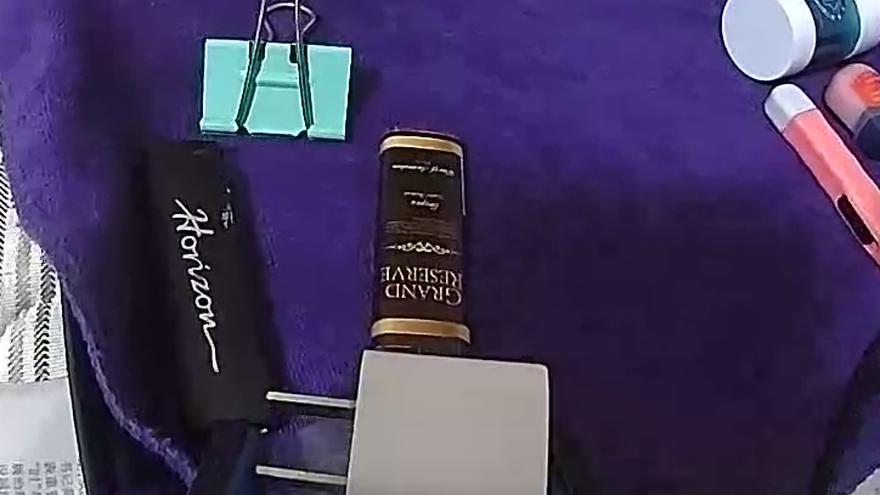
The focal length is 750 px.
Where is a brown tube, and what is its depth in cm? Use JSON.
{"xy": [421, 241], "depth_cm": 18.5}
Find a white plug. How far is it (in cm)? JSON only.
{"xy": [449, 454], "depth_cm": 10.1}
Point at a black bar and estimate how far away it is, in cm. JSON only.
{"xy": [206, 283], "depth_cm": 17.1}
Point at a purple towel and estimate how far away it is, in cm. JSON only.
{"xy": [588, 198], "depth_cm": 21.1}
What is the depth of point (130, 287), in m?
0.16
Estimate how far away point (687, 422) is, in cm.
17.8
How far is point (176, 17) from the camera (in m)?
0.21
